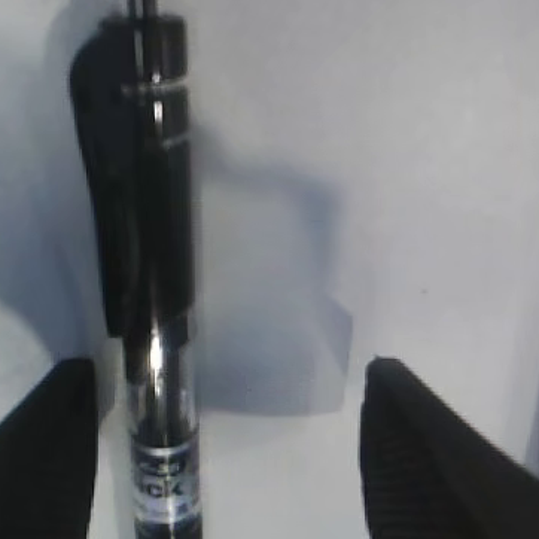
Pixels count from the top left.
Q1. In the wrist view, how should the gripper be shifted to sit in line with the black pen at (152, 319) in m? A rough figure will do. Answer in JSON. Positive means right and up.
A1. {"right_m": -0.01, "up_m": 0.02}

